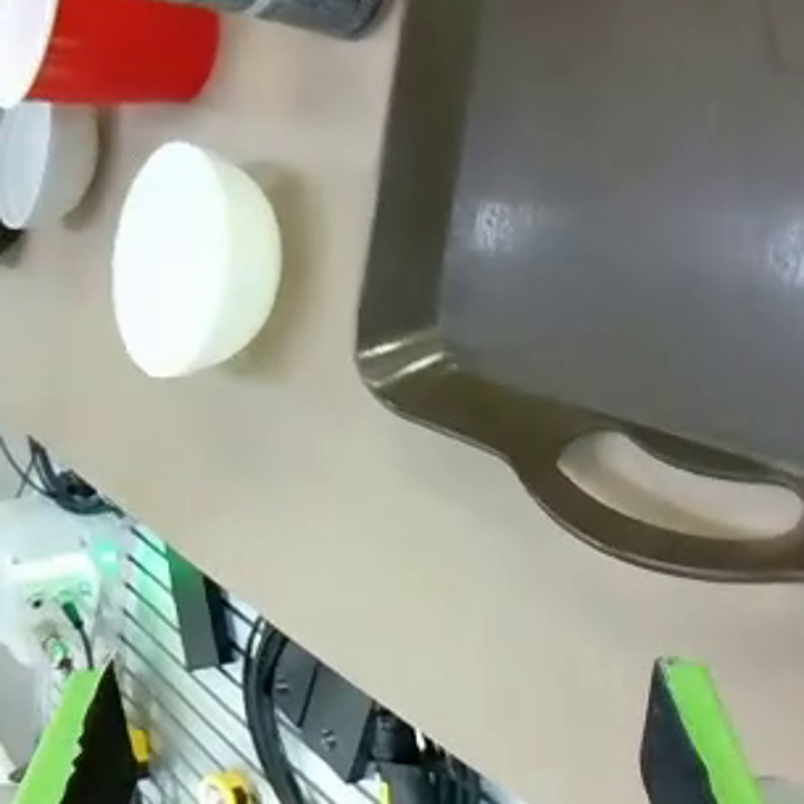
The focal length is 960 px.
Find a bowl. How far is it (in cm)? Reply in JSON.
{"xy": [196, 249], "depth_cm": 42.8}
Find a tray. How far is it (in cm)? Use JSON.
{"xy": [794, 180], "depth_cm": 25.1}
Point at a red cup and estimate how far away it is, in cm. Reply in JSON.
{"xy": [75, 38], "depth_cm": 44.1}
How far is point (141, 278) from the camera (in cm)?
46.5
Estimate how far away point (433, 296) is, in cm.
36.6
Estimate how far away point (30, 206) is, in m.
0.60
